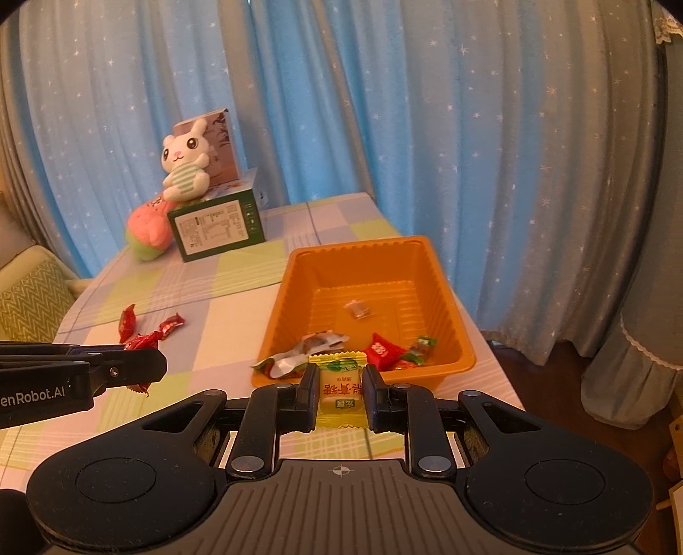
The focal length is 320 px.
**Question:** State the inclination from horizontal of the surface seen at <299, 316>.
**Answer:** ~73 deg.

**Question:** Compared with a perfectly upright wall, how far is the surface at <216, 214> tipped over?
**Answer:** ~5 deg.

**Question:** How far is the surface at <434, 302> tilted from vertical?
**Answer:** ~13 deg.

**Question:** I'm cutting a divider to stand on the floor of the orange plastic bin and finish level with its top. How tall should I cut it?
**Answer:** ~0.068 metres.

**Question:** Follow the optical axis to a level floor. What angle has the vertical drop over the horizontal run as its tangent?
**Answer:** ~33 deg.

